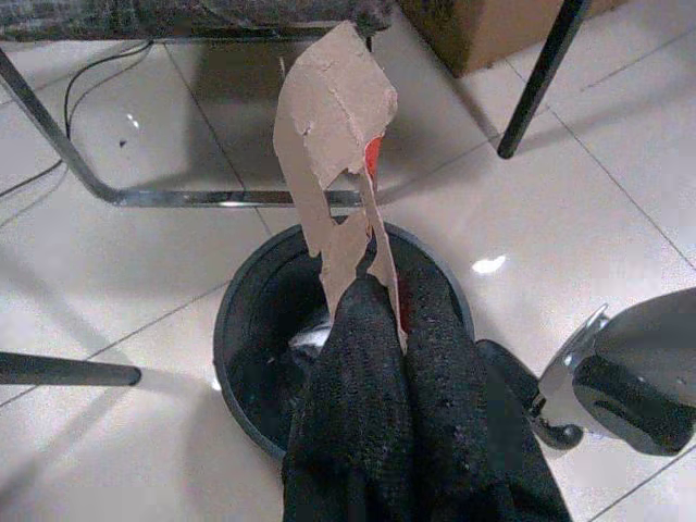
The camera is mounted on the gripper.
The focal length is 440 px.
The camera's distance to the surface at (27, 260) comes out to 68.2 centimeters.
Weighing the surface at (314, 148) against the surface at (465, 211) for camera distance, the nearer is the surface at (314, 148).
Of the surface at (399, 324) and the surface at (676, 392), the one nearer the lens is the surface at (399, 324).
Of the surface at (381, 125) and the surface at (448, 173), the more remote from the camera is the surface at (448, 173).
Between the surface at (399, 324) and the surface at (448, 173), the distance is 70.0 centimeters.
